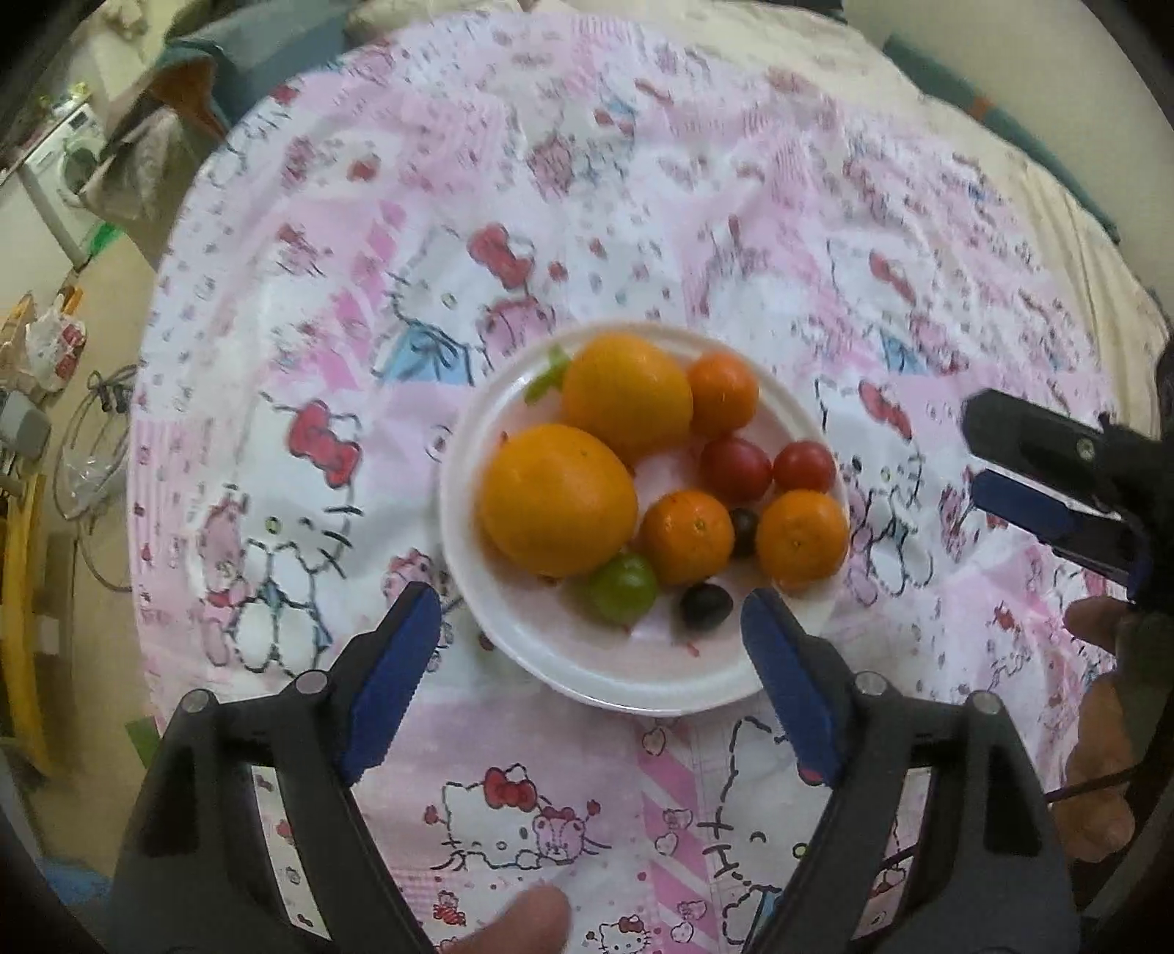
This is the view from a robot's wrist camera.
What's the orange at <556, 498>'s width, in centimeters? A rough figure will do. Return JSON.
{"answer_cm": 6}
